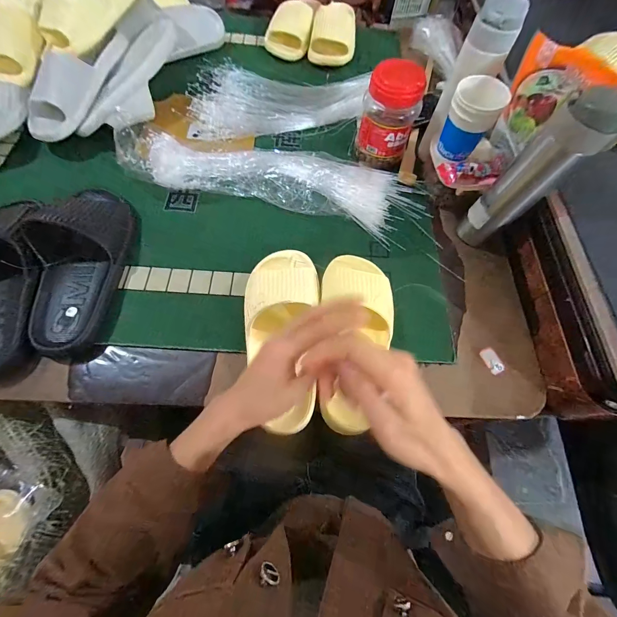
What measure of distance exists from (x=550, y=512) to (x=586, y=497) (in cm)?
36.9

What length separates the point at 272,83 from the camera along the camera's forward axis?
64.7 centimetres

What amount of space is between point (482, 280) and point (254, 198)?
0.398 metres

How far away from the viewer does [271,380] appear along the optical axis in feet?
0.848

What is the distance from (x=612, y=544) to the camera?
63.3 cm

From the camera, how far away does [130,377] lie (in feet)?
1.251

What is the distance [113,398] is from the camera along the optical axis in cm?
37.2

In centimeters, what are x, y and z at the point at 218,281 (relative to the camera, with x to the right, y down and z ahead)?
(-13.6, -4.0, 44.5)

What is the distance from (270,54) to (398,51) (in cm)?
32.3

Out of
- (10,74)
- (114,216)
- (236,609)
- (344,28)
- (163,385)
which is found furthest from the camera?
(344,28)

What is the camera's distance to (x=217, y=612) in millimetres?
196

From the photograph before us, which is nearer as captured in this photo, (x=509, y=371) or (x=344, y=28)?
(x=509, y=371)

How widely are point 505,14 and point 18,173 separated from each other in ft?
2.612

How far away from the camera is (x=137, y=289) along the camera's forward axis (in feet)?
1.409

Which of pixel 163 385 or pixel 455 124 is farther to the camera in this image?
pixel 455 124

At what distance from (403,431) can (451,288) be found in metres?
0.334

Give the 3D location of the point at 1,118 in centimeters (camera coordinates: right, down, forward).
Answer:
(-52.6, -32.6, 50.6)

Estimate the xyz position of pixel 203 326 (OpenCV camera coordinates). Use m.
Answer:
(-0.147, 0.026, 0.414)

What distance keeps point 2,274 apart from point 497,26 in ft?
2.427

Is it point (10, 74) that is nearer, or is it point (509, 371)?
point (509, 371)

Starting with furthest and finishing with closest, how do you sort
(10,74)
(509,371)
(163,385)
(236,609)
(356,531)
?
(10,74)
(509,371)
(163,385)
(356,531)
(236,609)

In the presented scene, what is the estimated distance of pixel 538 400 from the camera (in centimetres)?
40.7

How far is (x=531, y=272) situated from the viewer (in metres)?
0.451
